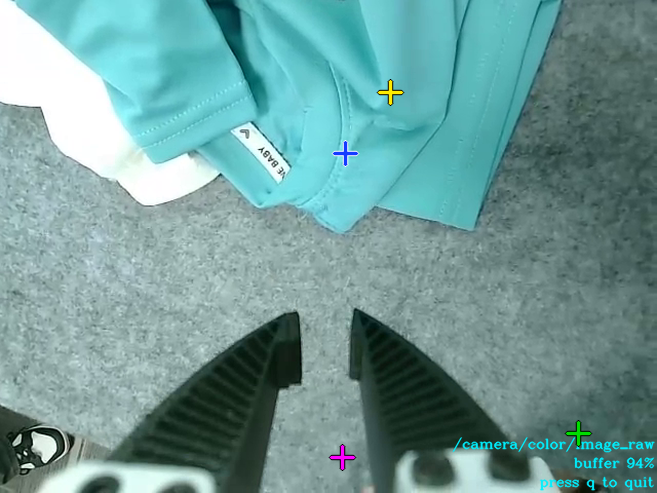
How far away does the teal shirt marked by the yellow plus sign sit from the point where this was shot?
around 19.5 cm
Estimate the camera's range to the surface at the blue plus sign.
around 21.8 cm
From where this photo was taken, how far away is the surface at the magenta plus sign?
around 26.3 cm
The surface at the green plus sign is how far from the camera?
around 23.3 cm
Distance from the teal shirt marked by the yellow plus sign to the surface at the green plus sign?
around 19.1 cm
